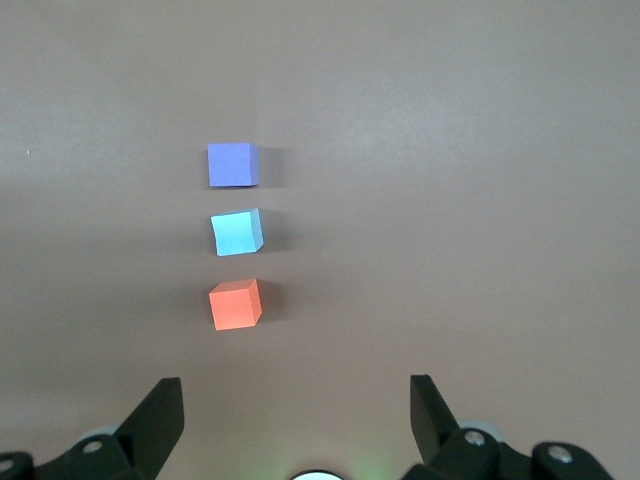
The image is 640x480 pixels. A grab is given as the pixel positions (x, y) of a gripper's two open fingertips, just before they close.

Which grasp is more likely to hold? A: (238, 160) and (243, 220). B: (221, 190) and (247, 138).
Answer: B

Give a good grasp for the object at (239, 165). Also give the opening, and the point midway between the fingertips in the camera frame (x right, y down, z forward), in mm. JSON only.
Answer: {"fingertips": [[227, 193], [242, 136]], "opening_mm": 87, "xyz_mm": [-130, -114, 578]}

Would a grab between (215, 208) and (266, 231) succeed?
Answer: Yes

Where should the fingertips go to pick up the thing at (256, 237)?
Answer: [[239, 202], [241, 257]]

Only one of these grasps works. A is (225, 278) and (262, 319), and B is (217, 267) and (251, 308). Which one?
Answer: A

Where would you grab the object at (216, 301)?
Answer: [[209, 304], [263, 293]]

